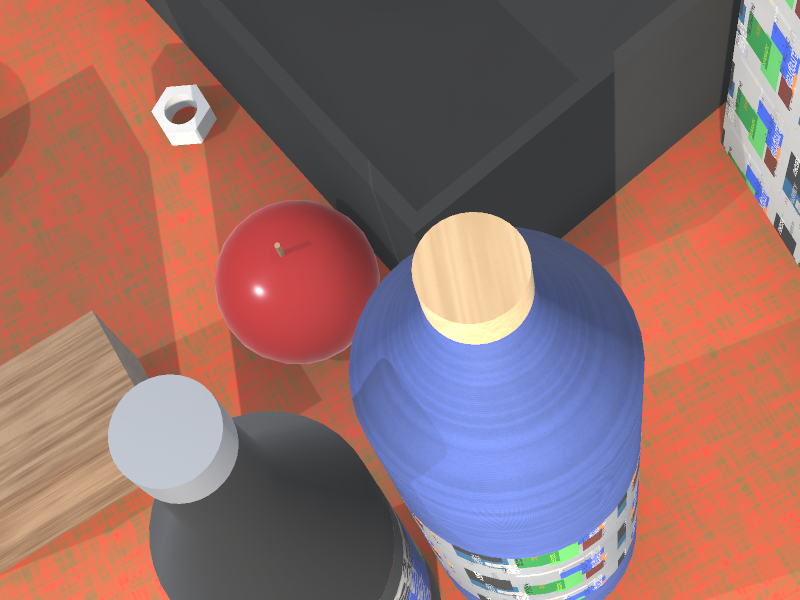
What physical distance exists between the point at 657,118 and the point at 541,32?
0.096 m

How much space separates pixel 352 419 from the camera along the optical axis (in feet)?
2.293

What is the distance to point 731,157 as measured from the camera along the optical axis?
0.715 metres

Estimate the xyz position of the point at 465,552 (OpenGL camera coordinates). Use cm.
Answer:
(2.2, -8.6, -51.9)

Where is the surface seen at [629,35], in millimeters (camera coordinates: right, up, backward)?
(111, 128, -744)

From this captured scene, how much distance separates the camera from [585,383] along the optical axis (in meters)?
0.423

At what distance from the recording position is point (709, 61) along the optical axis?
0.672m

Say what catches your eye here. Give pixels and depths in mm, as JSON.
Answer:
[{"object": "bottle", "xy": [507, 408], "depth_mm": 413}]

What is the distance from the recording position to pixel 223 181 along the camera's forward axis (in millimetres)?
749

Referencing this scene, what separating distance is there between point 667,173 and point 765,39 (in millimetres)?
132

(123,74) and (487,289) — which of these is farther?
(123,74)

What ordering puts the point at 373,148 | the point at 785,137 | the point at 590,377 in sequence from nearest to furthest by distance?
1. the point at 590,377
2. the point at 785,137
3. the point at 373,148

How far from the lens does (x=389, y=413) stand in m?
0.436

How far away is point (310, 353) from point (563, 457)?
25.6 cm

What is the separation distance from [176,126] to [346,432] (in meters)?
0.175

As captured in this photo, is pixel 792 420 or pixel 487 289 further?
pixel 792 420

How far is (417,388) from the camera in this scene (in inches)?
16.52

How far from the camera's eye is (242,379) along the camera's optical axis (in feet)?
2.338
